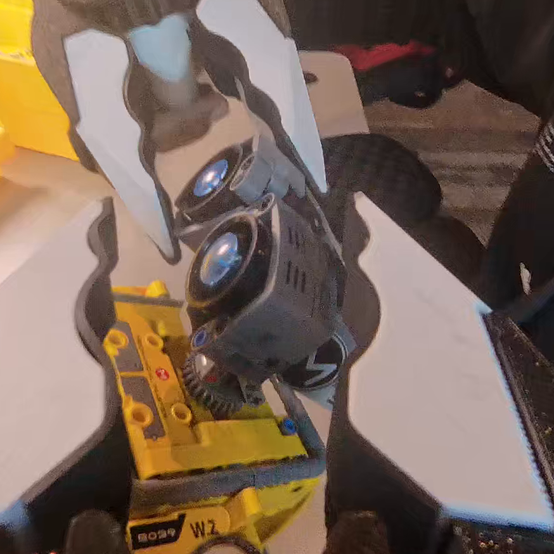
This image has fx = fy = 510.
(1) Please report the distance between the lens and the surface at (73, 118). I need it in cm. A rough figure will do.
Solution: ~19 cm.
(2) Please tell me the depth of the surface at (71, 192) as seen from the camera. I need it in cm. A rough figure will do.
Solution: ~44 cm.
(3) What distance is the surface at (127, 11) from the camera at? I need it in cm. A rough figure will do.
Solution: ~20 cm.
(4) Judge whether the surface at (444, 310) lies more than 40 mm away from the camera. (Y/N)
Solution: Y.
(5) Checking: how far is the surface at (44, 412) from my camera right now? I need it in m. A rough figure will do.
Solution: ~0.07 m.
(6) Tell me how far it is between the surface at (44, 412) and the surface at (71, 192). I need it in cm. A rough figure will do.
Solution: ~41 cm.
